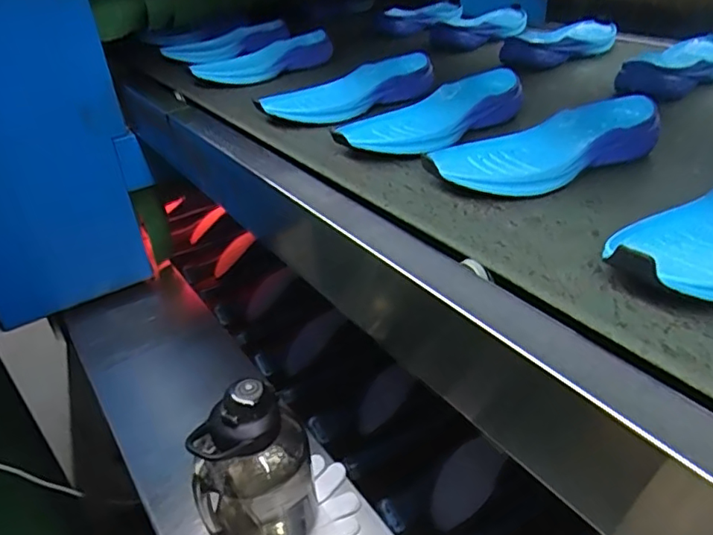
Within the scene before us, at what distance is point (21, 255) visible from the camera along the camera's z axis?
1721 mm

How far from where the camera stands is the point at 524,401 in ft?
2.544

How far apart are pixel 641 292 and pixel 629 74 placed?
448 millimetres

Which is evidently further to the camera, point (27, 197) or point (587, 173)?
point (27, 197)

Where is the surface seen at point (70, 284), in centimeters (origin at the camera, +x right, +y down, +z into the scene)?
(-91.0, 5.3, 180.5)

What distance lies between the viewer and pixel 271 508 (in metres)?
0.663

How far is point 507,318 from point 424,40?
79.1 centimetres

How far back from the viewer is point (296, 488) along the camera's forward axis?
687 millimetres

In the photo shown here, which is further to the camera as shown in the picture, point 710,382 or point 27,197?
point 27,197

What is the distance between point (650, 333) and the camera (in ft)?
1.189

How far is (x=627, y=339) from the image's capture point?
35.9 centimetres

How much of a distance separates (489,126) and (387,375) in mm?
433

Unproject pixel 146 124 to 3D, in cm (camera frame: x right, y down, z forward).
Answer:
(-32.1, -21.8, 86.9)

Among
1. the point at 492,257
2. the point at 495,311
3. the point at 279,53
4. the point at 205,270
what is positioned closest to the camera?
the point at 495,311

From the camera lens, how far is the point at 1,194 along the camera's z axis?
64.42 inches

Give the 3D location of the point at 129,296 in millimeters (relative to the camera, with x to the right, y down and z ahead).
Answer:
(-428, 54, 1069)

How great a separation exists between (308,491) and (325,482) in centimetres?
6.1

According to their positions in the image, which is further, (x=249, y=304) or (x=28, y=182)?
(x=28, y=182)

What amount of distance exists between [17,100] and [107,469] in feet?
2.721

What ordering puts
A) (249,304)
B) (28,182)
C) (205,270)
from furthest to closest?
(28,182) → (205,270) → (249,304)

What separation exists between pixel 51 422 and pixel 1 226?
857mm

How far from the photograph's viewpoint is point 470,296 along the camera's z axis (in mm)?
401

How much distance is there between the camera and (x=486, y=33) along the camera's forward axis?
1.025 metres
